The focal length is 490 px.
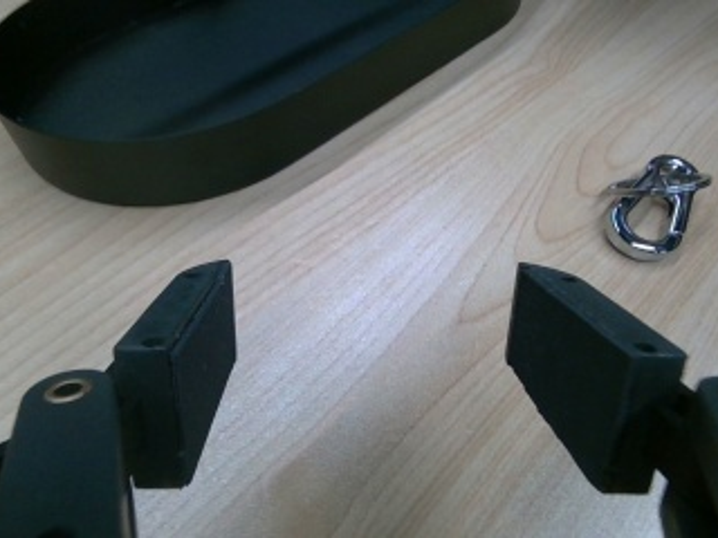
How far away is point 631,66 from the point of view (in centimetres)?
23.7

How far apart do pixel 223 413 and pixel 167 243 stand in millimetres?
68

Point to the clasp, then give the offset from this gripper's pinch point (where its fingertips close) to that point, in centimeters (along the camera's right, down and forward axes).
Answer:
(649,207), offset (10.1, -3.0, 6.6)

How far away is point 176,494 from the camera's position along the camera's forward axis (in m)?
0.119

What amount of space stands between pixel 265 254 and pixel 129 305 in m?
0.047

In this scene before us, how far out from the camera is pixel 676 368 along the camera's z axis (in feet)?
0.223

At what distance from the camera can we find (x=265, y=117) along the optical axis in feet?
0.558

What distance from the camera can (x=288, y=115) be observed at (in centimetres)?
17.7

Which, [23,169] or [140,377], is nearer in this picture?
[140,377]

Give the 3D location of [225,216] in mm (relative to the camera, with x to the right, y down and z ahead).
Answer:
(-49, -19, 176)

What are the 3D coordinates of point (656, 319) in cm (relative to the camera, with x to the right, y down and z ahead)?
(8.9, 1.5, 15.3)

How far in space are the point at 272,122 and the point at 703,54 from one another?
0.211 m

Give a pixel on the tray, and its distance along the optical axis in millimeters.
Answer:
(221,101), 215 millimeters

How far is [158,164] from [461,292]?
4.34 inches

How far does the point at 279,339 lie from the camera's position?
0.480 feet

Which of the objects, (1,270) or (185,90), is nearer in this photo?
(1,270)

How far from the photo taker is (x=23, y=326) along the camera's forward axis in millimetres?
147

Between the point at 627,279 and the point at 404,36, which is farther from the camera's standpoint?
the point at 404,36

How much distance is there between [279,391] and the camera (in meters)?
0.136
